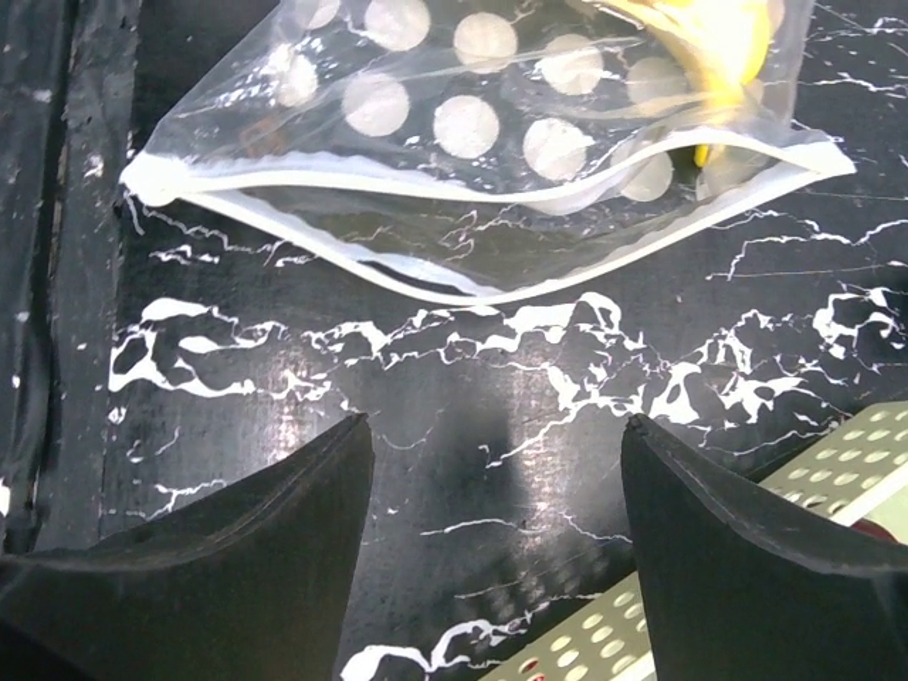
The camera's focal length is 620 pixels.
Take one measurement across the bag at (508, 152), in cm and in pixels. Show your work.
Actual size ≈ 24.0 cm
Opposite edges: (141, 152), (840, 152)
Apparent size = 840 - 141 = 699 px
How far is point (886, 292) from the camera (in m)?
0.290
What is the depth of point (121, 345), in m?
0.253
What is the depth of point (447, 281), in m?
0.235
